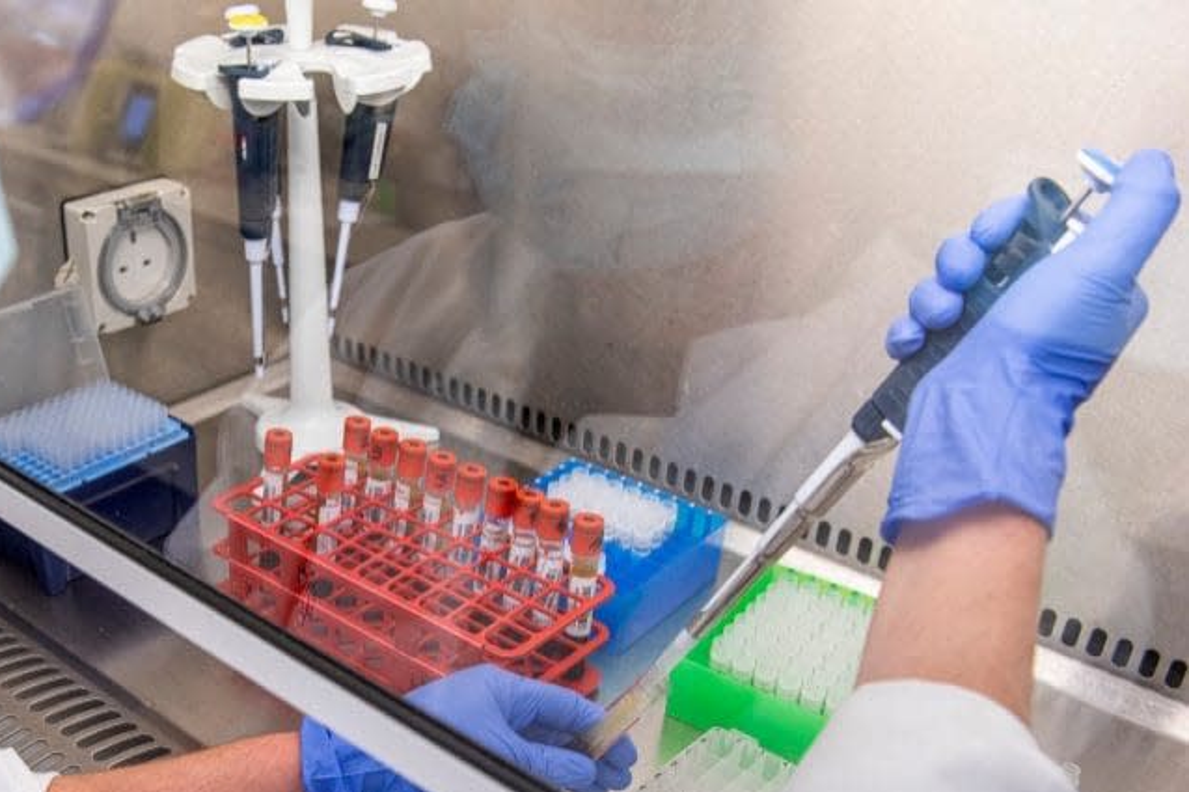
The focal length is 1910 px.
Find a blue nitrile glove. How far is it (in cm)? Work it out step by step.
Pixel: (1022, 355)
Edges: (891, 541), (1152, 150)
Size in pixels = √((1152 − 891)² + (541 − 150)²) = 470 px
Real size ≈ 17.5 cm
Distance from the camera = focal length × real size / size in pixels = 1910 × 17.5 / 470 = 71.1 cm
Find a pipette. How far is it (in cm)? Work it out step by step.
Pixel: (869, 429)
Edges: (589, 753), (1104, 155)
Size in pixels = √((1104 − 589)² + (753 − 155)²) = 789 px
Real size ≈ 32.6 cm
Distance from the camera = focal length × real size / size in pixels = 1910 × 32.6 / 789 = 78.9 cm
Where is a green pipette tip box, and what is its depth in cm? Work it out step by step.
Pixel: (738, 696)
Edges: (725, 727), (798, 573)
Size in pixels = √((798 − 725)² + (727 − 573)²) = 170 px
Real size ≈ 7.3 cm
Distance from the camera = focal length × real size / size in pixels = 1910 × 7.3 / 170 = 82.0 cm
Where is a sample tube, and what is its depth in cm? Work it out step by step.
Pixel: (584, 567)
Edges: (578, 638), (589, 513)
Size in pixels = √((589 − 578)² + (638 − 513)²) = 125 px
Real size ≈ 5.4 cm
Distance from the camera = focal length × real size / size in pixels = 1910 × 5.4 / 125 = 82.5 cm
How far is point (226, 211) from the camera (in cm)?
97.7
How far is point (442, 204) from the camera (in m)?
0.989
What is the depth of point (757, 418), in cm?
90.2
